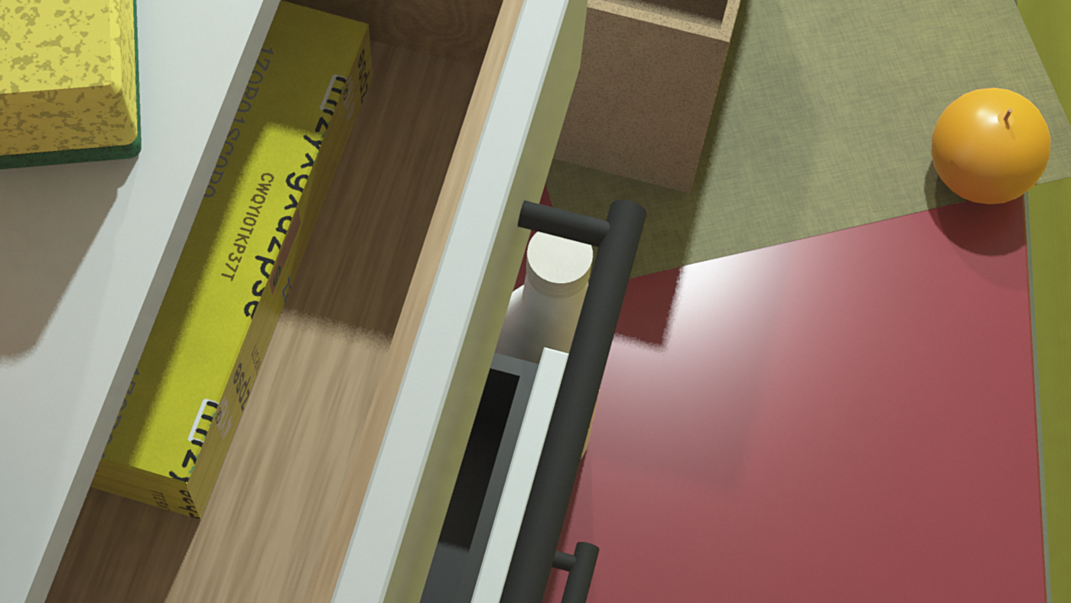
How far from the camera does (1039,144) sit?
3.456 ft

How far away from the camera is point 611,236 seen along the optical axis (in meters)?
0.512

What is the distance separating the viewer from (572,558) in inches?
32.05

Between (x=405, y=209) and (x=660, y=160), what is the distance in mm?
516

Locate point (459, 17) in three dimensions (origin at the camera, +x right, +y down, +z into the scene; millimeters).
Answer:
(-24, -91, 569)

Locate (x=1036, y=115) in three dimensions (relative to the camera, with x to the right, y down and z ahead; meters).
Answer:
(0.299, -0.111, 1.060)

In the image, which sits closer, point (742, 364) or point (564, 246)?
point (564, 246)

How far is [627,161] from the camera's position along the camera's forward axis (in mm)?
1081

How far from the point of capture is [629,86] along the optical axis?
1.005 metres

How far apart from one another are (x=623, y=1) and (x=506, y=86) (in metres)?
0.681

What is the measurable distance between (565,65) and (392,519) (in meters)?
0.171

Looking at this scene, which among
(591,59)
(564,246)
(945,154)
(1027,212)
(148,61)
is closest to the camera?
(148,61)

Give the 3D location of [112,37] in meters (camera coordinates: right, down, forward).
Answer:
(-0.102, -0.063, 0.428)

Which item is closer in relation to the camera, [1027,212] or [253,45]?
[253,45]

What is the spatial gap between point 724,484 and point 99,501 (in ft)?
1.801

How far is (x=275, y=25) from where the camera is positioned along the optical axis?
21.94 inches

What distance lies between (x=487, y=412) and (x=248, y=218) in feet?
1.187

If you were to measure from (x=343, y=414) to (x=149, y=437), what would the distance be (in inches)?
2.52

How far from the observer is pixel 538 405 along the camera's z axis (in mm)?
799

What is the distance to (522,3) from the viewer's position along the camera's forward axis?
0.516 metres

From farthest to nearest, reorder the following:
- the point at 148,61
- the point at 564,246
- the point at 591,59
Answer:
the point at 591,59, the point at 564,246, the point at 148,61

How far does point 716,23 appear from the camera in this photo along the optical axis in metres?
1.144
